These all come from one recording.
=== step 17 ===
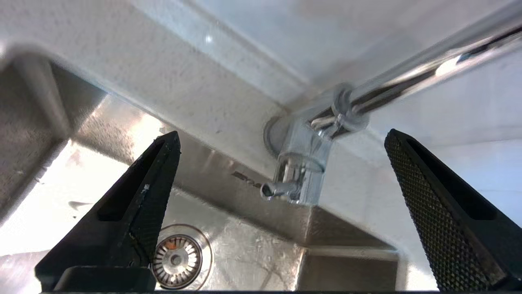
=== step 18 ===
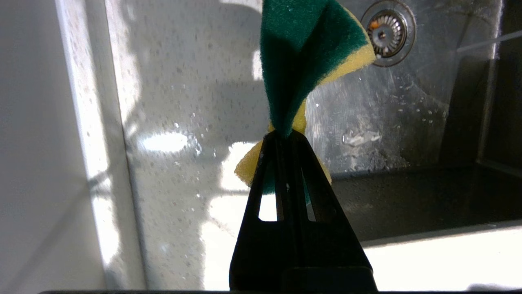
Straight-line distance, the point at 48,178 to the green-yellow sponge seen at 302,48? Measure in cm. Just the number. 15.6
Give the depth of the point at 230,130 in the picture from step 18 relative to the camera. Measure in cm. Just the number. 25.4
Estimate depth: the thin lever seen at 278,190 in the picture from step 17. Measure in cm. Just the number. 23.0
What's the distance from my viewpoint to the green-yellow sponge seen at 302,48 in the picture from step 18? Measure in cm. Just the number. 10.5
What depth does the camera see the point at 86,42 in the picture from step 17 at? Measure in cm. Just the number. 24.1
